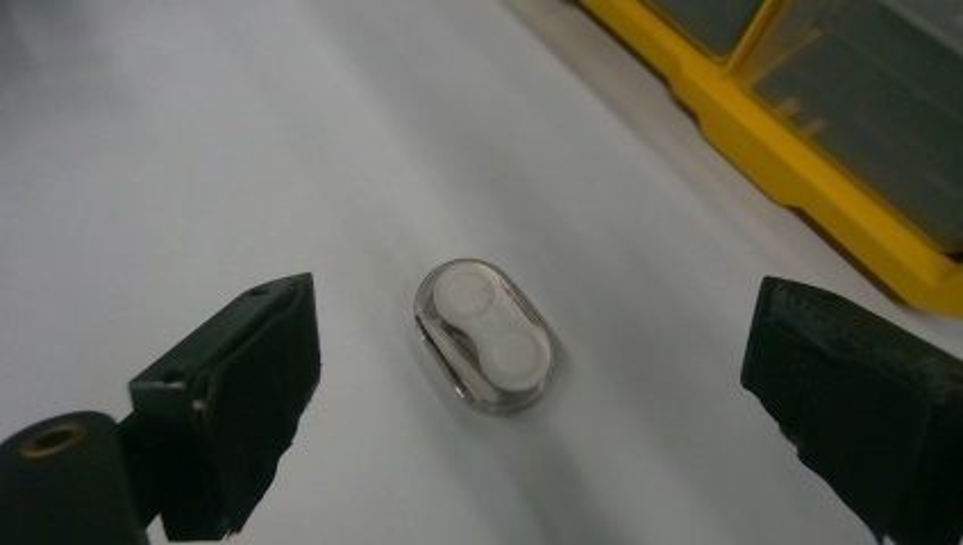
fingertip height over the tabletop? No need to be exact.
around 94 mm
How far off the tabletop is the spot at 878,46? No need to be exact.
around 73 mm
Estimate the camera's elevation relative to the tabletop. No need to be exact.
around 199 mm
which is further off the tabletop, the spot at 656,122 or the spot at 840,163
the spot at 840,163
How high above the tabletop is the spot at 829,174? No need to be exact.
around 25 mm
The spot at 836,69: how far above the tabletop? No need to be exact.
around 58 mm
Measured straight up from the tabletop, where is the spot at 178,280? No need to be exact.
around 0 mm
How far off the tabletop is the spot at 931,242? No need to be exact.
around 29 mm
